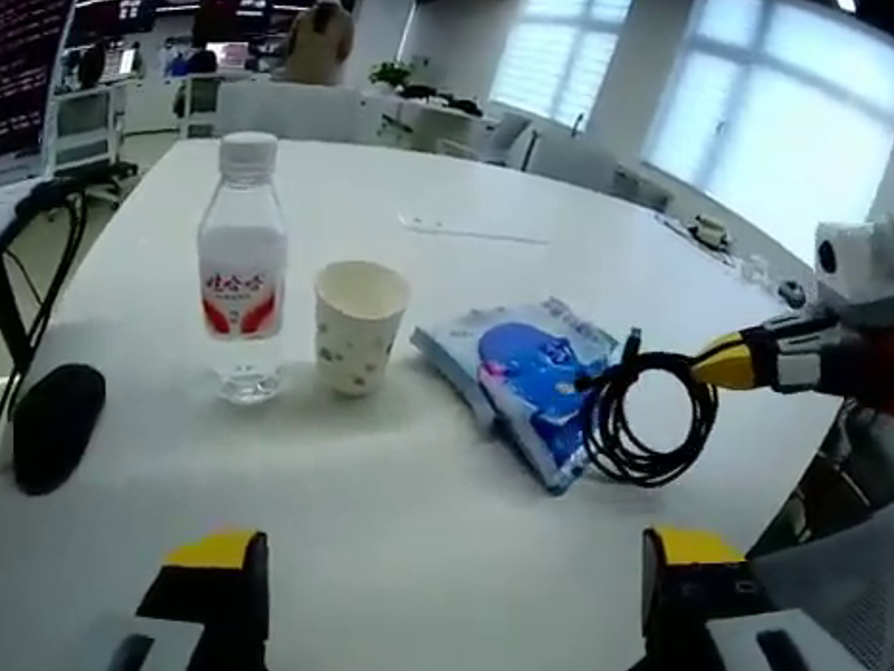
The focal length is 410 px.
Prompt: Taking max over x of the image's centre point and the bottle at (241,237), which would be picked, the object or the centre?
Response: The centre

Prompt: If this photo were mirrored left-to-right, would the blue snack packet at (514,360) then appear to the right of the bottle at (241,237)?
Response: No

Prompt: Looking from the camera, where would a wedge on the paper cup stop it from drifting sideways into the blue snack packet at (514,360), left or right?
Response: Right

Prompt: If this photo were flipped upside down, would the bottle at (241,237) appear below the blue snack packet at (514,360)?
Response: Yes

